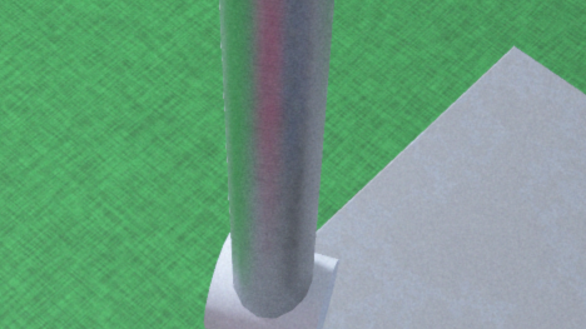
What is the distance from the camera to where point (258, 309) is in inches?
35.70

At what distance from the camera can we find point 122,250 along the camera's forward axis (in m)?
2.034

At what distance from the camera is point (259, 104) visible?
2.210ft

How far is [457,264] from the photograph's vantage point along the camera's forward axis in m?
1.107

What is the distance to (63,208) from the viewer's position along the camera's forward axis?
2068 mm

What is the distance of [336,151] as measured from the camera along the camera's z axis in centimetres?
215.3
